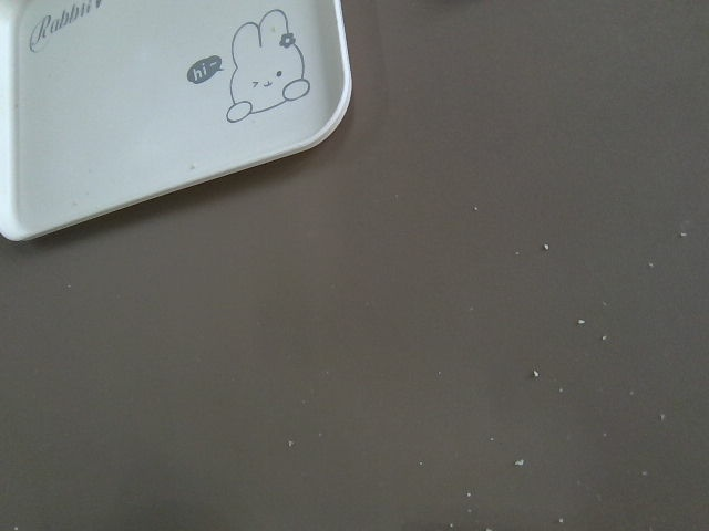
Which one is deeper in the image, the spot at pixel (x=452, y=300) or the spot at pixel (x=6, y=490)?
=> the spot at pixel (x=6, y=490)
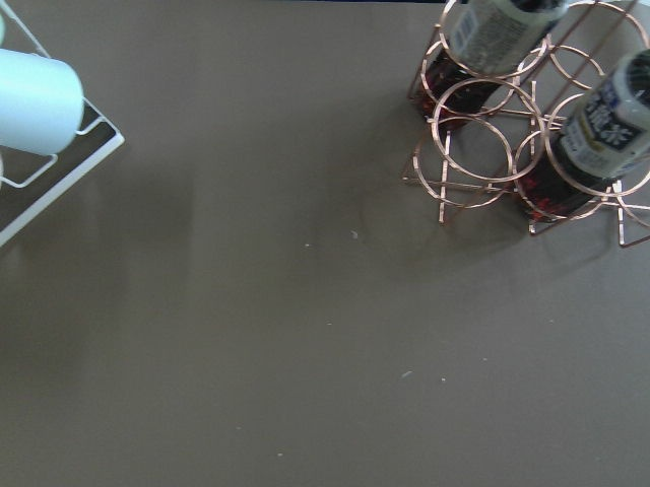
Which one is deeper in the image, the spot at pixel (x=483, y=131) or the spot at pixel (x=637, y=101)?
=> the spot at pixel (x=483, y=131)
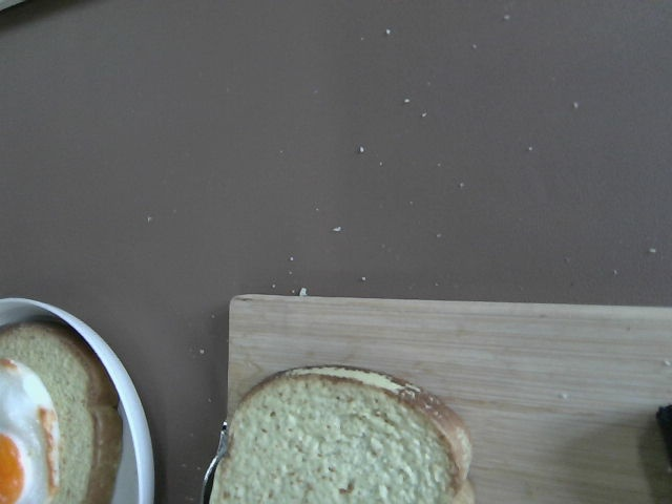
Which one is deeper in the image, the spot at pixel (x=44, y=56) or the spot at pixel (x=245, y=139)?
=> the spot at pixel (x=44, y=56)
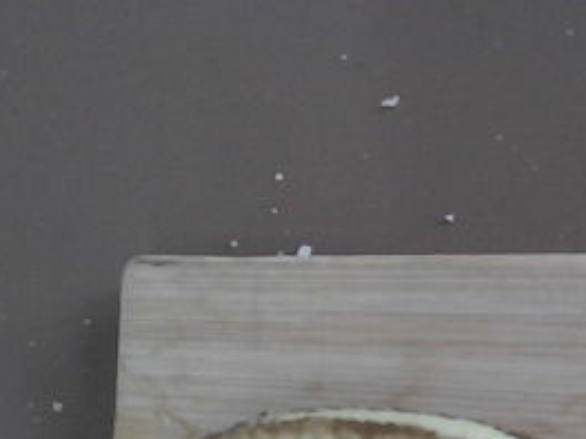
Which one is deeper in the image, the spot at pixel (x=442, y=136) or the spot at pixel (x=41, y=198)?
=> the spot at pixel (x=41, y=198)
